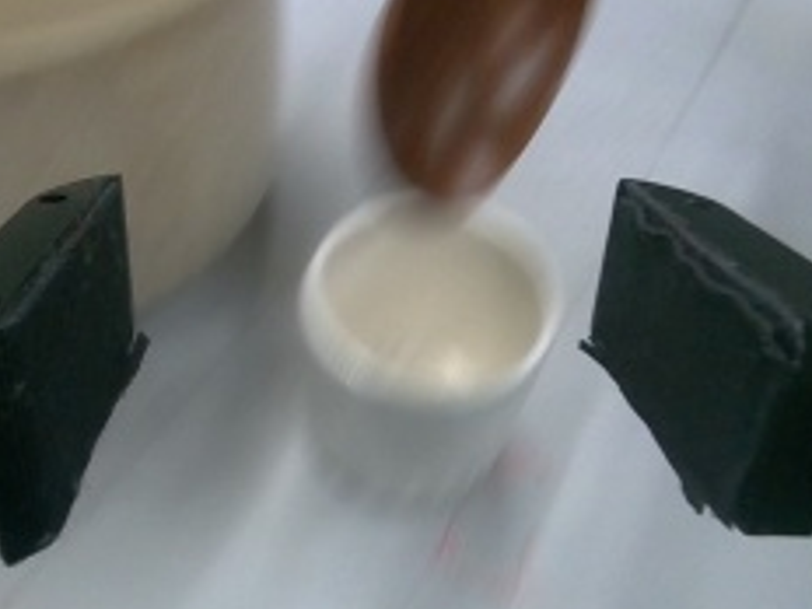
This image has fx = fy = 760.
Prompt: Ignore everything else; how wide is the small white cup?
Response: Approximately 5.9 centimetres

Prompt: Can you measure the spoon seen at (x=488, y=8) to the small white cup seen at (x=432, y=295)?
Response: Approximately 7.4 centimetres

